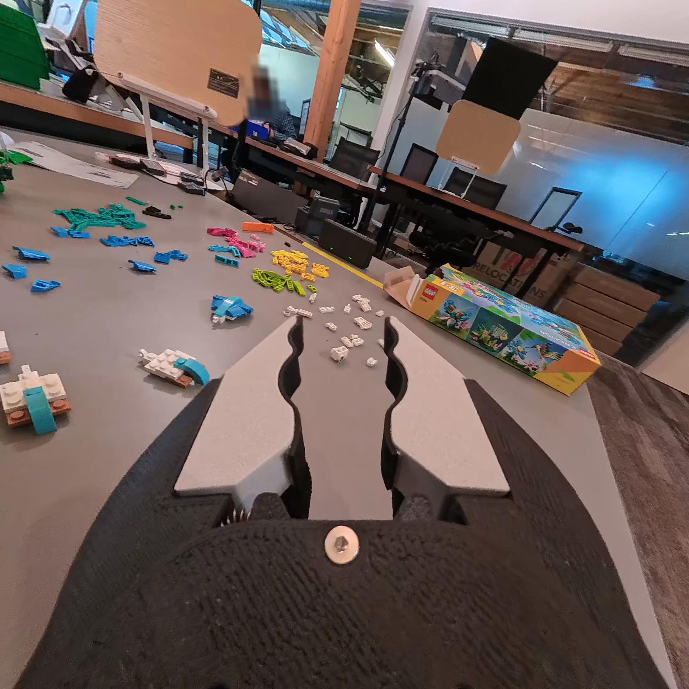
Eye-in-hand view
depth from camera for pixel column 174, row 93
0.6 m

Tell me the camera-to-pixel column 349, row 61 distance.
3.9 m

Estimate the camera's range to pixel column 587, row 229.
3.1 m

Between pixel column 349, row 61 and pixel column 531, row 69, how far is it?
3.9 m

